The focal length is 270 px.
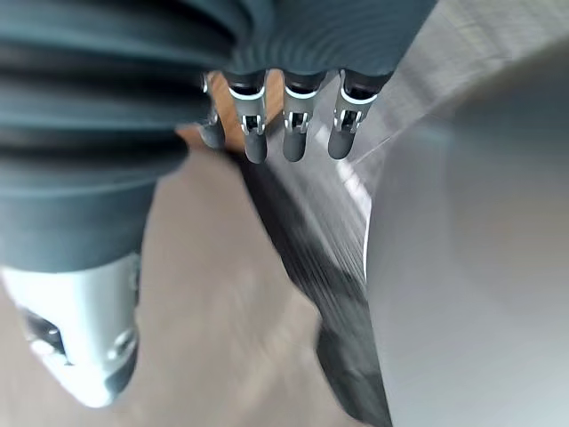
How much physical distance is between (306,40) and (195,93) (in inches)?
1.13

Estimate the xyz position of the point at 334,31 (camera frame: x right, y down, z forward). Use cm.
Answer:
(1.3, -4.4, 6.1)

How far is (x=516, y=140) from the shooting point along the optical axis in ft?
0.430

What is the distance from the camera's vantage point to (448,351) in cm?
14.1

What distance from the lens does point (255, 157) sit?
170mm

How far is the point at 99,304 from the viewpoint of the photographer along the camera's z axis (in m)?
0.063

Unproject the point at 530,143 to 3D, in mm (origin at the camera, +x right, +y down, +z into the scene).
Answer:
(119, -38, 125)

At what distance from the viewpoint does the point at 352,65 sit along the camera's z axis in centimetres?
7.3

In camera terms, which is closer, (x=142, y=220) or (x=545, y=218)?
(x=142, y=220)

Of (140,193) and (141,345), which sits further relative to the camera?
(141,345)

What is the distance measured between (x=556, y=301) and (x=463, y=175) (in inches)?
2.88

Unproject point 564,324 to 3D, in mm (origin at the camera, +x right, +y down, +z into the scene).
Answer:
(113, 40, 103)

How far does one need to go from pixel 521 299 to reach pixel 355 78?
0.390 feet

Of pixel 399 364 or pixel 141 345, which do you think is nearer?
pixel 399 364

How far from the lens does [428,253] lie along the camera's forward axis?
0.525 ft

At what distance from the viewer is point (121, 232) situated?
0.060 meters

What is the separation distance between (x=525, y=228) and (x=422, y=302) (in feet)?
0.210

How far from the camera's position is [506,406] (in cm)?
11.6

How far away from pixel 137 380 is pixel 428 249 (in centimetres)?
35.2

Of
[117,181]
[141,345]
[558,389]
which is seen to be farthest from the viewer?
[141,345]

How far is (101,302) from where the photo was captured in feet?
0.207

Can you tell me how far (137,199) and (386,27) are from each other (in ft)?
0.229

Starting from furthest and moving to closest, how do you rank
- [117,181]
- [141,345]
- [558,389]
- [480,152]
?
[141,345] → [480,152] → [558,389] → [117,181]
